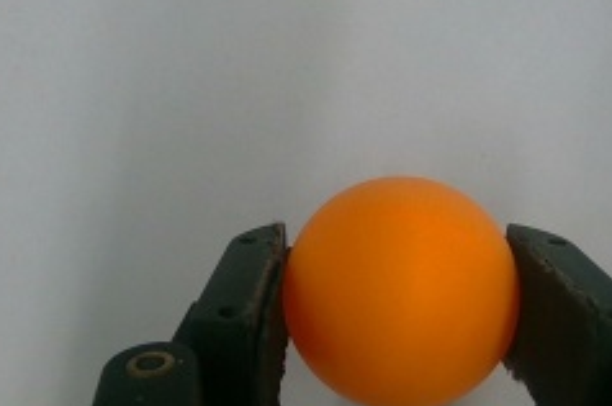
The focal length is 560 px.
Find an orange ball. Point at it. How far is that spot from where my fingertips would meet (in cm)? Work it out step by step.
Where the fingertips would meet: pixel (394, 271), depth ~ 11.4 cm
Orange ball: pixel (402, 273), depth ~ 7.8 cm
Ahead = object depth - fingertip depth = 7.8 - 11.4 = -3.6 cm
Right of the fingertips ~ -0.2 cm
Down from the fingertips ~ -0.2 cm
Straight-line distance = sqrt(ahead**2 + right**2 + down**2) = sqrt((-3.6)**2 + (-0.2)**2 + (-0.2)**2) = 3.6 cm
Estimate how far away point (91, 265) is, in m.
0.163
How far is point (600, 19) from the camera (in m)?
0.146
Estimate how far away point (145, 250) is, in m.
0.161
